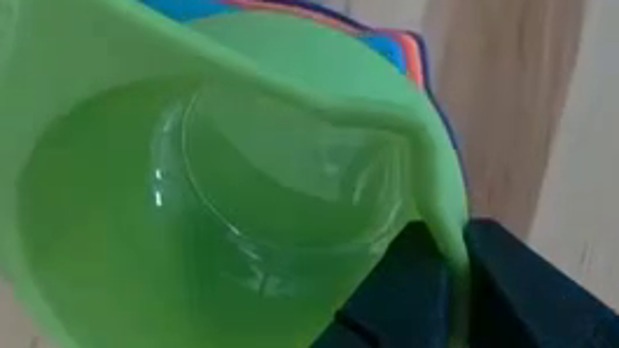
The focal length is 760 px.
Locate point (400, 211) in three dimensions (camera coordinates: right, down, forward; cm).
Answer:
(1.4, 0.6, 11.5)

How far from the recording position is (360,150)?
116 mm

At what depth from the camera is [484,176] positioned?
0.20 meters

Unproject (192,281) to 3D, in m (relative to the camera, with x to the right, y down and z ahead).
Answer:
(-0.018, 0.017, 0.125)

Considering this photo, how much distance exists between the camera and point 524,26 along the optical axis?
0.20m

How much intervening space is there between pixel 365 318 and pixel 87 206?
0.06 m

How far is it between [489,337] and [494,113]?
0.13 metres

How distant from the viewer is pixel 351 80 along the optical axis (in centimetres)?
10.2

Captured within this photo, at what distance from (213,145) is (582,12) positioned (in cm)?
12.5

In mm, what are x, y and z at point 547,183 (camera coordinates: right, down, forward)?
(65, 2, 201)

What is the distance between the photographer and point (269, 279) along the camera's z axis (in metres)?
0.13

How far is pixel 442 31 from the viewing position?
8.00 inches

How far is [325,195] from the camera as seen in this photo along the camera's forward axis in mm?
121

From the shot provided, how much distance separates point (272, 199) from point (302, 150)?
10 mm

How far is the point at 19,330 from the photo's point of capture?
0.21 metres

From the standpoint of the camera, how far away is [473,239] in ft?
0.32

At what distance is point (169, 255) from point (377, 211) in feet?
0.11
